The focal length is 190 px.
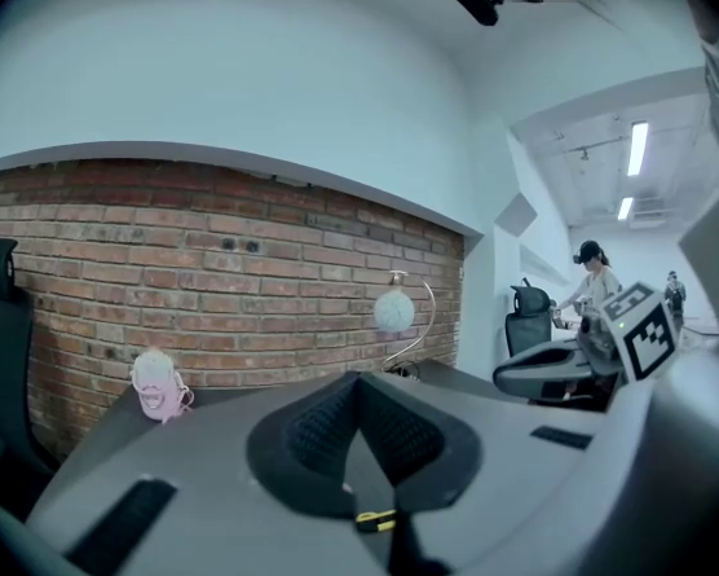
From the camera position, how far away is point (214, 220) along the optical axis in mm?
474

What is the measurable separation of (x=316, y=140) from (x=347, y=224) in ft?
0.99

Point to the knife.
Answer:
(375,518)

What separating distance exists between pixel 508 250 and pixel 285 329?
1217mm

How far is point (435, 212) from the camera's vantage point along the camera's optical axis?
736mm

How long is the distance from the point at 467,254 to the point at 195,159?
1258mm

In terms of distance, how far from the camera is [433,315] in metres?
0.94

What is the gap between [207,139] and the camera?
33.5cm

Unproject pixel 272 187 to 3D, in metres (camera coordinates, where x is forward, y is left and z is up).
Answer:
(0.549, 0.281, 0.321)

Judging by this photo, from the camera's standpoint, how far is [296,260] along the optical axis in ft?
1.98

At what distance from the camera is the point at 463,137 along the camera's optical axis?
2.830 feet

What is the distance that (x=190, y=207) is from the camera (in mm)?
436

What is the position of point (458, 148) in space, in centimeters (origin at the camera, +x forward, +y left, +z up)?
(82.6, -52.7, 73.8)

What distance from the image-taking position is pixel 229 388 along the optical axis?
19.94 inches

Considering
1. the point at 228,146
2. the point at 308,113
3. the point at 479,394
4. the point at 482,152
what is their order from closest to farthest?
the point at 228,146 → the point at 308,113 → the point at 479,394 → the point at 482,152

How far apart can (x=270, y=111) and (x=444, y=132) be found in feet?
2.70

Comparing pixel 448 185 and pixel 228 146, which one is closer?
pixel 228 146

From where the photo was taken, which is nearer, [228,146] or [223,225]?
[228,146]
